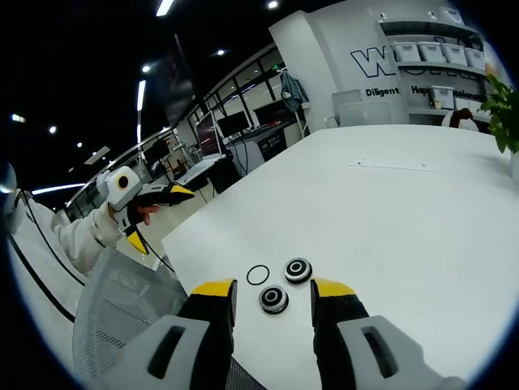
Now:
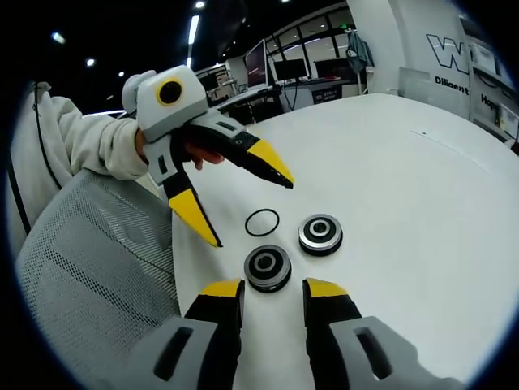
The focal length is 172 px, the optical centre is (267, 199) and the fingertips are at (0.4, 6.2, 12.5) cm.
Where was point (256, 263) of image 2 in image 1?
[266, 297]
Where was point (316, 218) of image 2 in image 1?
[292, 261]
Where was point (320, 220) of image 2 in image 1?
[295, 262]
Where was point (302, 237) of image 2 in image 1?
[287, 275]
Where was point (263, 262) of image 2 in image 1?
[270, 296]
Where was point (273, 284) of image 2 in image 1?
[279, 307]
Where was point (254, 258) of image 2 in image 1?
[264, 295]
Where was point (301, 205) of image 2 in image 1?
[277, 253]
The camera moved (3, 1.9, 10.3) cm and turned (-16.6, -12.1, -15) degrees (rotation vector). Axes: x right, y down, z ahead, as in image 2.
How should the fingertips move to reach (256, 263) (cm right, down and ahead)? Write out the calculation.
Same point in image 1: (266, 297)
Lens distortion: too large to triangulate
Depth ≈ 14.4 cm
Right of the camera ≈ -0.9 cm
Down from the camera ≈ 5.6 cm
Offset = (right, down, depth) - fingertips = (-0.9, 5.6, 14.4) - (0.4, 6.2, 12.5) = (-1.3, -0.6, 1.9) cm
Would the fingertips close on that exact spot? no
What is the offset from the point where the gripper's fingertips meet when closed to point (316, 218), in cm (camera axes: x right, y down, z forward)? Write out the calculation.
Same point in image 1: (292, 261)
Lens distortion: small
Corrected for the turn = (292, 261) rotated by (16.6, 12.1, 15) degrees = (317, 219)
Shift in x = 317 - 316 = 1 px, too small to triangulate
Depth ≈ 16.7 cm
Right of the camera = (x - centre x) · depth / focal length = (316 - 267) · 16.7 / 172 = 4.8 cm
Down from the camera = (y - centre y) · depth / focal length = (218 - 199) · 16.7 / 172 = 1.8 cm
Offset = (right, down, depth) - fingertips = (4.8, 1.8, 16.7) - (0.4, 6.2, 12.5) = (4.4, -4.4, 4.2) cm
Would the fingertips close on that exact spot? no
